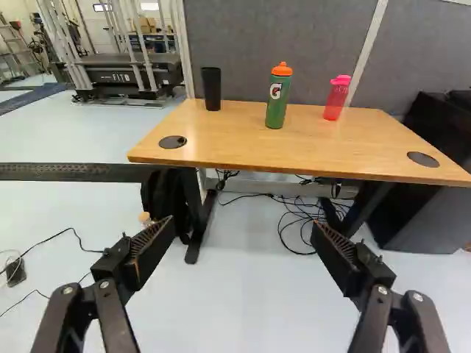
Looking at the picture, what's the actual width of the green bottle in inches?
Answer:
Approx. 2.7 in
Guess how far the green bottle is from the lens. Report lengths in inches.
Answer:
Approx. 24.7 in
